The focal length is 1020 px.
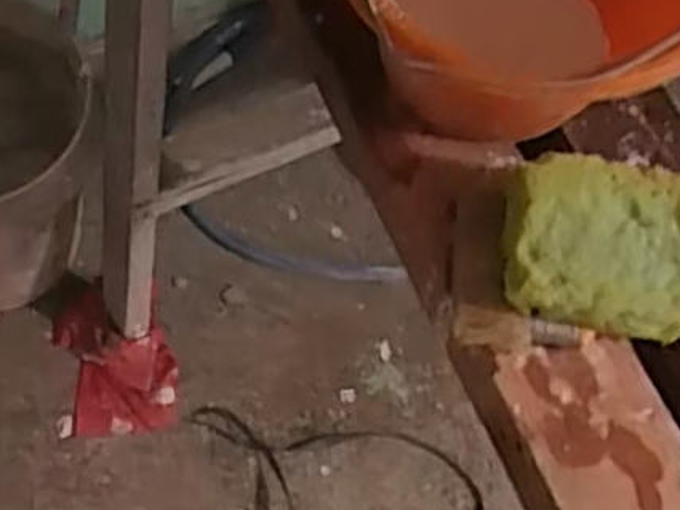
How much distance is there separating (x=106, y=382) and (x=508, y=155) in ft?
2.533

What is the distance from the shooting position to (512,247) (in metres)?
0.669

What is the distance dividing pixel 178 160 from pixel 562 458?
24.02 inches

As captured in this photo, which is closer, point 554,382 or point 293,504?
point 554,382

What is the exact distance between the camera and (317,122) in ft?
3.899

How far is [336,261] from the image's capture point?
1535 mm

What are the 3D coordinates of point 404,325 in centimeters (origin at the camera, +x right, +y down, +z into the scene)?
(8.3, 9.6, 145.7)

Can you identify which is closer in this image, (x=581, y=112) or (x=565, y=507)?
(x=565, y=507)

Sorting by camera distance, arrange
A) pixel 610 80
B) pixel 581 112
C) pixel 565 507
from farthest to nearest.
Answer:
pixel 581 112 → pixel 565 507 → pixel 610 80

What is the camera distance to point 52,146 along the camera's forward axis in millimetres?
1157

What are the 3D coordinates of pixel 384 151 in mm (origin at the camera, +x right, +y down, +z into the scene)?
(29, -74, 735)

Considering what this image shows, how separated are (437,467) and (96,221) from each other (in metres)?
0.568

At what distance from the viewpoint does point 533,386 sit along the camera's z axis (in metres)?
0.684

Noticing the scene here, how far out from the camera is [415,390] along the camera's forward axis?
4.674 feet

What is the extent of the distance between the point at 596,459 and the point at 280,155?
602mm

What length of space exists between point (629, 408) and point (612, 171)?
0.151 meters

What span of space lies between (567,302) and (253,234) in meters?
0.850

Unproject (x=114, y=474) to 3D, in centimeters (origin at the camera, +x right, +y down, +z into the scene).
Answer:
(-29.2, 28.5, 130.1)

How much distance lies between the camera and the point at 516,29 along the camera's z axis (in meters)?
0.843

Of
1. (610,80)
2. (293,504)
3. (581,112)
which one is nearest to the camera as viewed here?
(610,80)

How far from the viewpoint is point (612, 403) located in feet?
2.270

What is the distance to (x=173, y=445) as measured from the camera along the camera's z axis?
1.331 m
